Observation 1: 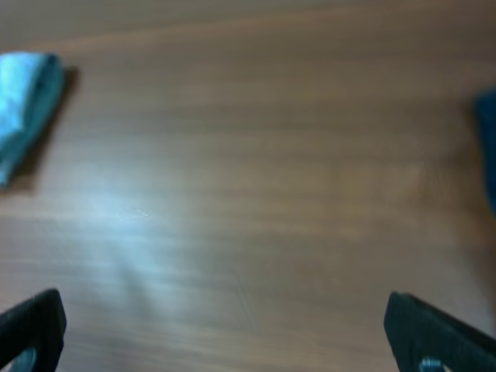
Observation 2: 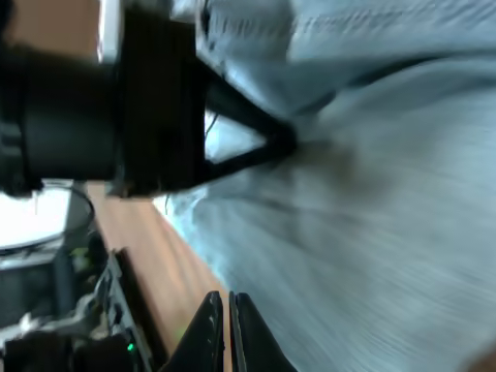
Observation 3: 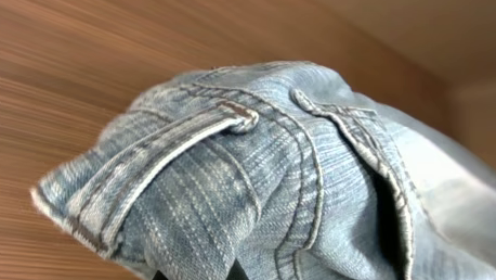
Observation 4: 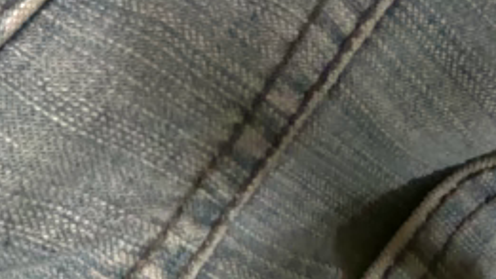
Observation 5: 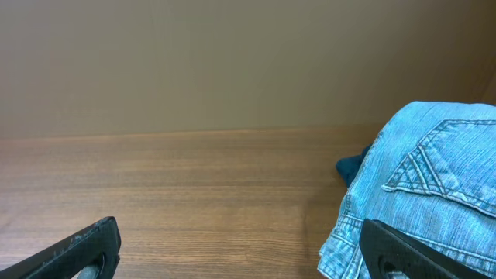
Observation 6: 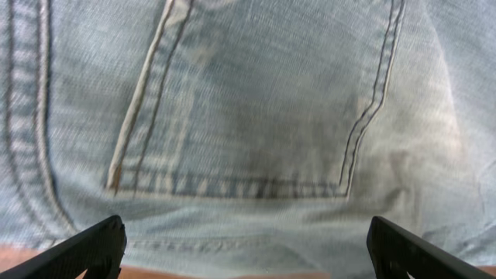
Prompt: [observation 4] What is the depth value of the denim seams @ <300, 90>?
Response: 0.091 m

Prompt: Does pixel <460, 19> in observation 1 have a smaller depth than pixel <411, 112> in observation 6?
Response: no

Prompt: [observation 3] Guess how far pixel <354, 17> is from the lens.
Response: 0.514 m

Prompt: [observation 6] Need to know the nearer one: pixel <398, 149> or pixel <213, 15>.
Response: pixel <213, 15>

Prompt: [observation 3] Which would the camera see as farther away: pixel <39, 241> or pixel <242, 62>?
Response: pixel <242, 62>

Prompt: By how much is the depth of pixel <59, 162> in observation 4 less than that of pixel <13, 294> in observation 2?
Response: 1.979 m

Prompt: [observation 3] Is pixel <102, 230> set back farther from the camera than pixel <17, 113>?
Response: no

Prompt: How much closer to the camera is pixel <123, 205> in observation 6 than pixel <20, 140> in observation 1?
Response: 0.408 m

